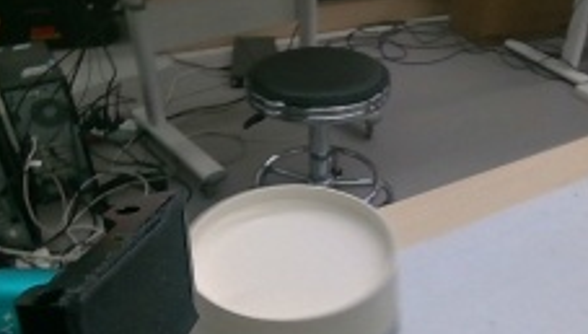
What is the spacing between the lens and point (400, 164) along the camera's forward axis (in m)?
1.74

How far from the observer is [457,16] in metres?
2.71

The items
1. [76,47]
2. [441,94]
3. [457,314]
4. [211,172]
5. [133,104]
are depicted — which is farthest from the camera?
[76,47]

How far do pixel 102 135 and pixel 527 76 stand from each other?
5.435 feet

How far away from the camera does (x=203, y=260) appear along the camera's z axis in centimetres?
14.2

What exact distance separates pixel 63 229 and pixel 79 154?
0.701 ft

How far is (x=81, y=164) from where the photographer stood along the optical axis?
157.5 cm

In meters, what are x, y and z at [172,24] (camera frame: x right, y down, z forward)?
(-0.353, -0.417, 1.754)

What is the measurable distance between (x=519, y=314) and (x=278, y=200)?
265 millimetres

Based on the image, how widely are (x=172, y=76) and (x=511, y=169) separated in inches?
77.05

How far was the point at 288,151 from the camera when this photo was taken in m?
1.76

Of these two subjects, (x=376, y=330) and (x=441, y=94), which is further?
(x=441, y=94)

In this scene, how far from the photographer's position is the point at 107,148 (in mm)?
1824

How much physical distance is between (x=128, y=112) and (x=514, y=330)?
5.775 ft

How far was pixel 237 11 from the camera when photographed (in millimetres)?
1877

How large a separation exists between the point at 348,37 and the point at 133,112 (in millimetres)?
1216

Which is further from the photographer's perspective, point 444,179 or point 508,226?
point 444,179

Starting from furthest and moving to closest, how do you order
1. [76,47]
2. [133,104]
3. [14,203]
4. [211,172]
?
[76,47]
[133,104]
[211,172]
[14,203]

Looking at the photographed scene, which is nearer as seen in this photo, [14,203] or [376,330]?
[376,330]

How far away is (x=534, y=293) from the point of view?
370mm

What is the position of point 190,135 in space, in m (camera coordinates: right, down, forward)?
(-0.337, -0.099, 1.929)

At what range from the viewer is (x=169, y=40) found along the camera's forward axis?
1.77 metres

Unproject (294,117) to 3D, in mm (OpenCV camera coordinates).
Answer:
(3, -99, 1173)
